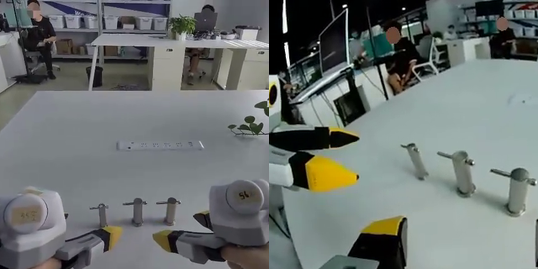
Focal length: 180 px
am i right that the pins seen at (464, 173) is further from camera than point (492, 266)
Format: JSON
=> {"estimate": true}
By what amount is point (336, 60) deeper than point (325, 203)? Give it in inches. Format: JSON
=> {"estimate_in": 16.3}
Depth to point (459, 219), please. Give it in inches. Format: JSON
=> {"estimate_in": 7.7}
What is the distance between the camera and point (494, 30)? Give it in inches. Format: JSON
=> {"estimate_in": 123.7}
